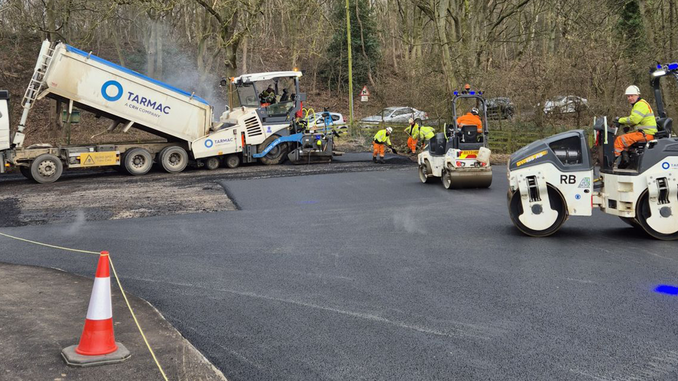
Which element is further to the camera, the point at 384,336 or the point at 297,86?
the point at 297,86

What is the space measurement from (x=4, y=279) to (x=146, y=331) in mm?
2466

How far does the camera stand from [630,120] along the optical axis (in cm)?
851

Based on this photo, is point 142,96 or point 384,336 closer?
point 384,336

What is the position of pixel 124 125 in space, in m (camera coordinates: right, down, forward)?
(-5.91, -1.78, 18.06)

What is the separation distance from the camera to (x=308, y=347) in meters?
4.71

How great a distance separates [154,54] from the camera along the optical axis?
3678 cm

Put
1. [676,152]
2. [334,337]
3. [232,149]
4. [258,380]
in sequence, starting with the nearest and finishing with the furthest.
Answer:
[258,380] → [334,337] → [676,152] → [232,149]

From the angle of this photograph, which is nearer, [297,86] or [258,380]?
[258,380]

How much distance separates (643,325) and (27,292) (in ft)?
17.3

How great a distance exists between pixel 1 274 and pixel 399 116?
22.3 meters

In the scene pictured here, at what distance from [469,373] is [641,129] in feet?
18.5

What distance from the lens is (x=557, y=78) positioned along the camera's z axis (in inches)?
826

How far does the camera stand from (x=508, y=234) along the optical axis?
8.93m

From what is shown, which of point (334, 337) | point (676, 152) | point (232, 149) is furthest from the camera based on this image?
point (232, 149)

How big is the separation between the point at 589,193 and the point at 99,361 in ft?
21.1

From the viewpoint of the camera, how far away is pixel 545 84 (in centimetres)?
2122

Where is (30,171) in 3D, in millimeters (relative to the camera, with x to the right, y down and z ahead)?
(-7598, -466, 16172)

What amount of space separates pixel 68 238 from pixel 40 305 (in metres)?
3.77

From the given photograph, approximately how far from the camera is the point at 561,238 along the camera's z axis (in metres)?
8.65

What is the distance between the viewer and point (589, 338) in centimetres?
486

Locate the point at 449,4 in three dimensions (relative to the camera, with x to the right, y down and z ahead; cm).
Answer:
(403, -679, 2388)

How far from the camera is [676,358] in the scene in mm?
4441
